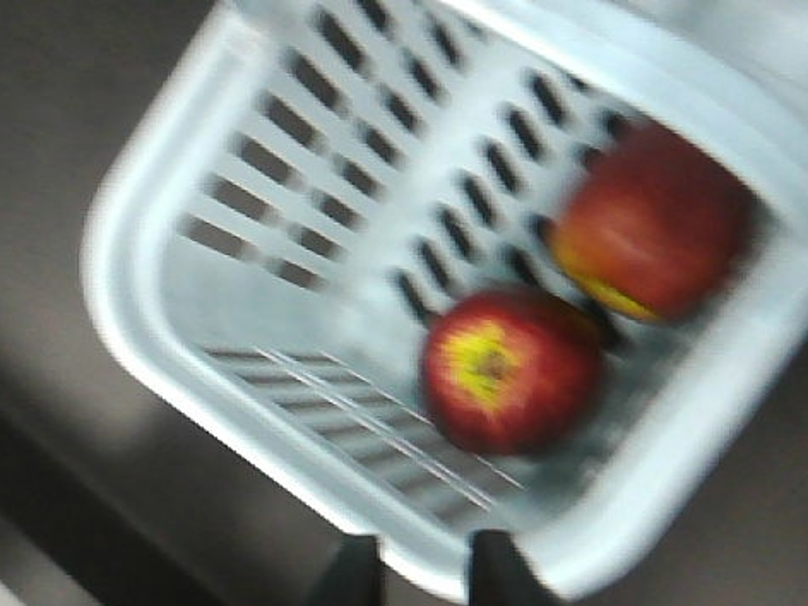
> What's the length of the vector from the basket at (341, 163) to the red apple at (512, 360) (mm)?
109
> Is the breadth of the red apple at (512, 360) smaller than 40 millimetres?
no
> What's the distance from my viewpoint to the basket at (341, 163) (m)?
0.344
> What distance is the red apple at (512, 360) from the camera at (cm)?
31.0
